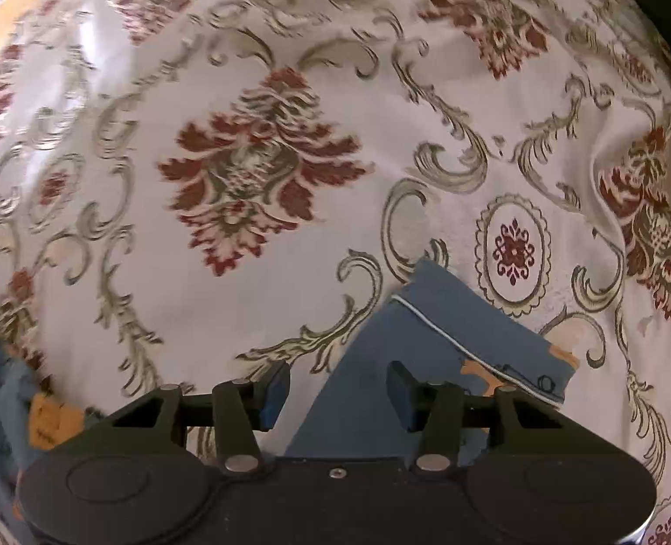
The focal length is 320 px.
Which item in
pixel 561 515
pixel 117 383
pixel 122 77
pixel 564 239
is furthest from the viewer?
pixel 122 77

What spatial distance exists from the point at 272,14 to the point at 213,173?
6.75 inches

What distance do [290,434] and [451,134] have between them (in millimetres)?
246

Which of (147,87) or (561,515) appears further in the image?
(147,87)

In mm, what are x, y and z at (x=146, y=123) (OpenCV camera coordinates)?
(-173, -139, 241)

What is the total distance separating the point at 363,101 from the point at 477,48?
0.413 ft

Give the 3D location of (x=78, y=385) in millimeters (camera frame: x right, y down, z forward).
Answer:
(-183, 76, 168)

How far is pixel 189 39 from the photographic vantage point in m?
0.24

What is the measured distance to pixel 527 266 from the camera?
199 millimetres

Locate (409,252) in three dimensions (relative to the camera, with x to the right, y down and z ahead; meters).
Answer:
(0.047, -0.013, 0.205)

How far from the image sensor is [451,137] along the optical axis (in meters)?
0.24

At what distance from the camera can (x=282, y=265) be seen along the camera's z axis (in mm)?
203

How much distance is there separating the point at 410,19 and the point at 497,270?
0.25 m

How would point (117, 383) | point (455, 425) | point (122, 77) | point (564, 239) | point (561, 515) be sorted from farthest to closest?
point (122, 77), point (564, 239), point (117, 383), point (455, 425), point (561, 515)

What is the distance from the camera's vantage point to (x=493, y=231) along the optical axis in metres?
0.21

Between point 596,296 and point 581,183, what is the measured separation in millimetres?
99

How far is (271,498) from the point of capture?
0.05 m

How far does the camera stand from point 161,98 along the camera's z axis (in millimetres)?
250

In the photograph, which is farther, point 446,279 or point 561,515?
point 446,279

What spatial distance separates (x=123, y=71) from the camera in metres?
0.25

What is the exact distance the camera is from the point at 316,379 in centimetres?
18.0

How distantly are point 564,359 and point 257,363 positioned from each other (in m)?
0.20

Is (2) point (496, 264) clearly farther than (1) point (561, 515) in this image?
Yes
